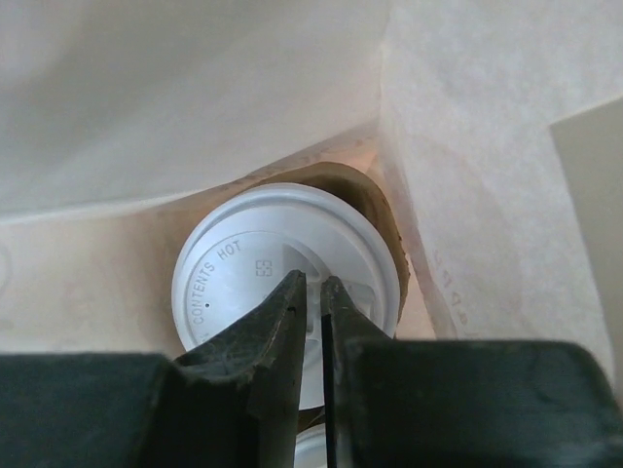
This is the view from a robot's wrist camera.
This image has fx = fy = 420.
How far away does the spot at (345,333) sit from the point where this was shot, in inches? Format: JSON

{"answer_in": 3.5}

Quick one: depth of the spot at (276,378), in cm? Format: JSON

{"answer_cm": 8.5}

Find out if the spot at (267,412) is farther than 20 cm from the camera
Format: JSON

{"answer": false}

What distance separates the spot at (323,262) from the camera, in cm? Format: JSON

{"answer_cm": 11.0}

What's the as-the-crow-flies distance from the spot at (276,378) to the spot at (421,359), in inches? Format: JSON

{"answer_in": 2.3}

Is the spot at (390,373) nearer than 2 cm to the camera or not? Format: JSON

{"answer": false}

